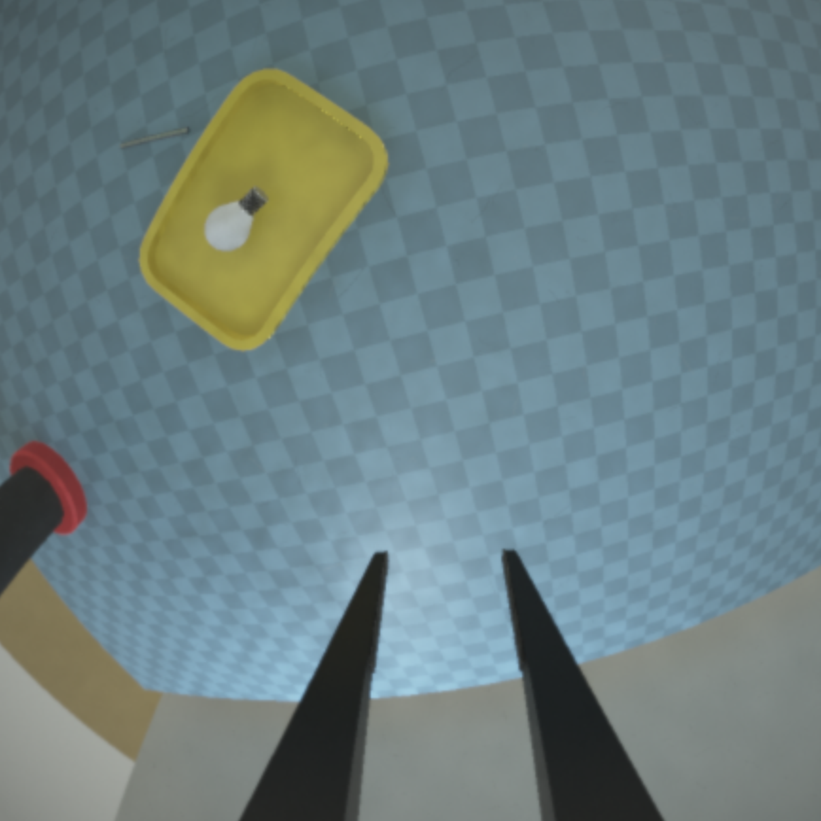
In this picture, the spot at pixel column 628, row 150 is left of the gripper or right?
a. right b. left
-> a
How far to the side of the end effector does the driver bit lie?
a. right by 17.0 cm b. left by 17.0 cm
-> b
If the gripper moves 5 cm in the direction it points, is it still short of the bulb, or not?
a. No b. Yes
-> b
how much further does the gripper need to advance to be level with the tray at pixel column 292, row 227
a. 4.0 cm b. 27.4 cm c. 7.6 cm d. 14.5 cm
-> d
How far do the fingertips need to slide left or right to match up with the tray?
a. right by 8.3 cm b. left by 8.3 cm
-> b
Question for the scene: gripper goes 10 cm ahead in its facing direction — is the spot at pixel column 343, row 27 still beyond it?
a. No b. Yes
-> b
